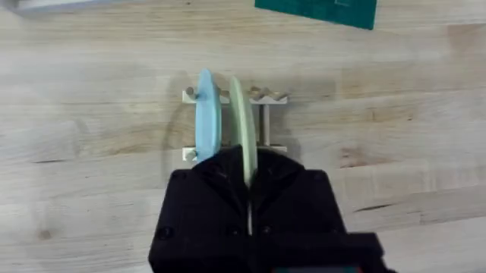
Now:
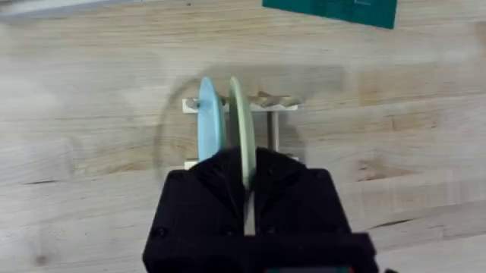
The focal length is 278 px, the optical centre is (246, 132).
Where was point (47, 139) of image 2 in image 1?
[56, 122]
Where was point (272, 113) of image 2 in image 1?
[263, 106]
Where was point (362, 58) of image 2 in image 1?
[345, 56]
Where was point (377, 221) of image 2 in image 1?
[359, 205]
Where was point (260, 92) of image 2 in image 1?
[252, 87]
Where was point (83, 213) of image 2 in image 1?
[86, 191]
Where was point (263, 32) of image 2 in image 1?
[255, 30]
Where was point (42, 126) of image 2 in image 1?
[52, 110]
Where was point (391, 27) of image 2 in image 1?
[371, 28]
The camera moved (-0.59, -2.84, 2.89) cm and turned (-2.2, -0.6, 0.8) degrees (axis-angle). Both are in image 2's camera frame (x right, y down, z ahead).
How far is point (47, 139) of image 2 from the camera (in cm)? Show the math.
In image 1: (56, 122)
Lens distortion: small
Without the rotation = (56, 122) rotated by (2.2, 0.6, -0.8) degrees = (60, 114)
Parallax in y = 114 - 139 = -25 px
Pixels from centre = 114 - 132 = -18 px
Depth = (focal length * move down - pixels from centre * move ahead) / parallax = (278 * (-2.84) - (-18) * 2.89) / (-25) = (-789.52 - (-52.02)) / (-25) = -737.5 / (-25) = 29.5 cm
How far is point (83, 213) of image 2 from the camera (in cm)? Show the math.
In image 1: (86, 191)
Lens distortion: small
Without the rotation = (86, 191) rotated by (2.2, 0.6, -0.8) degrees = (92, 182)
Parallax in y = 182 - 213 = -31 px
Pixels from centre = 182 - 132 = 50 px
Depth = (focal length * move down - pixels from centre * move ahead) / parallax = (278 * (-2.84) - 50 * 2.89) / (-31) = (-789.52 - 144.5) / (-31) = -934.02 / (-31) = 30.1 cm
